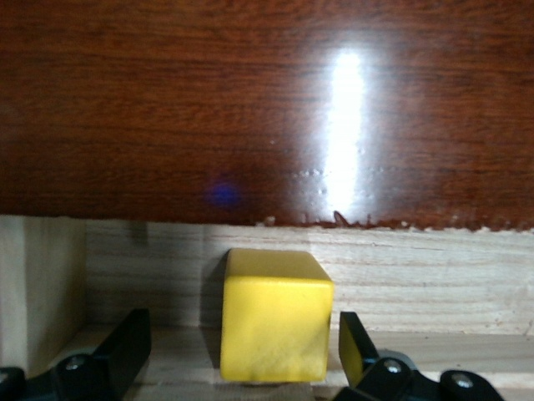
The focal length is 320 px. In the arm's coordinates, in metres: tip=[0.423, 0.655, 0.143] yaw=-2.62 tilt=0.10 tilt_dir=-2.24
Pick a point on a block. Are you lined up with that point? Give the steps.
Block: pixel (279, 291)
Going straight down, the gripper lands at: (247, 319)
Offset right in the image ≈ 0.013 m
Offset up in the image ≈ 0.021 m
Image right, in the arm's axes = (cos(yaw), sin(yaw)) = (cos(-2.62), sin(-2.62)) = (-0.867, -0.498)
Image up, in the arm's axes = (-sin(yaw), cos(yaw)) = (0.498, -0.867)
Move = offset right · image right + offset up · image up = 0.013 · (-0.867, -0.498) + 0.021 · (0.498, -0.867) = (-0.001, -0.025) m
Target = tip + move = (0.423, 0.655) + (-0.001, -0.025) = (0.422, 0.630) m
Length of the move = √((-0.001)² + (-0.025)²) = 0.025 m
Lined up (within 0.02 m)? 0.025 ≥ 0.02, so no
